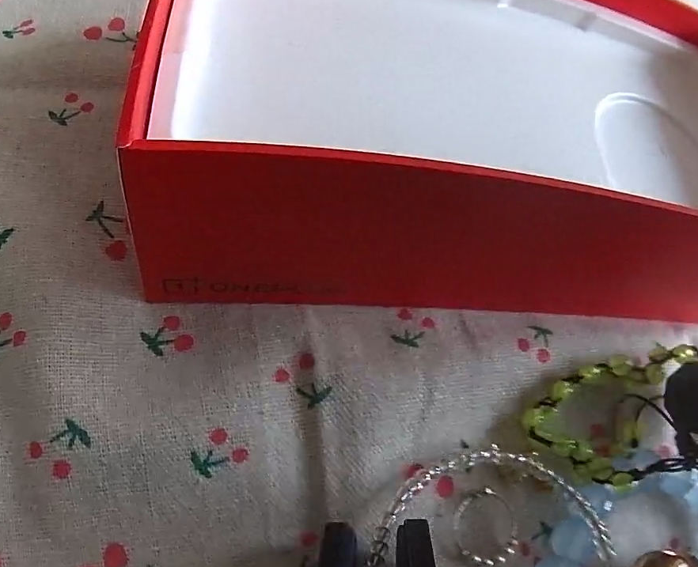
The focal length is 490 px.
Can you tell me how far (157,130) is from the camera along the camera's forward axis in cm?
10.0

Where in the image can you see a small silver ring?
[485, 528]

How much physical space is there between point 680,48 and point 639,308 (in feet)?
0.315

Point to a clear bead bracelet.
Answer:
(423,479)

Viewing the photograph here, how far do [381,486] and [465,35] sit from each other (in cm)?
11.7

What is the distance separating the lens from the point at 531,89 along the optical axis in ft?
0.468

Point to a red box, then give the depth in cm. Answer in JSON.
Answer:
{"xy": [462, 241], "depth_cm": 11.5}

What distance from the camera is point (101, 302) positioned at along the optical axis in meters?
0.127

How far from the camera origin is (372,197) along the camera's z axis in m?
0.100

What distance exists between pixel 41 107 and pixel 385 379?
122mm

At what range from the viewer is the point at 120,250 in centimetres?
13.4

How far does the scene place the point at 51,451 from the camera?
10.9cm

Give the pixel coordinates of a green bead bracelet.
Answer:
[573, 419]

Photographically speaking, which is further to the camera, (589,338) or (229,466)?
(589,338)

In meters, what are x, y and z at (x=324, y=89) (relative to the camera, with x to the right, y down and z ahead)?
(-0.006, -0.044, 0.125)

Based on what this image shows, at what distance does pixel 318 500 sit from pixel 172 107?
0.285 ft

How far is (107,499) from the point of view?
109mm

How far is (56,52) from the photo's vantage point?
0.503 ft

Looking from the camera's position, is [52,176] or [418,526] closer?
[418,526]

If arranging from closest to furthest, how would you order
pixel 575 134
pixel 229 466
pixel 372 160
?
pixel 372 160 < pixel 229 466 < pixel 575 134

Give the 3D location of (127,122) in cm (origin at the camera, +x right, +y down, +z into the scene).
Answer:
(-3.5, -2.6, 8.6)
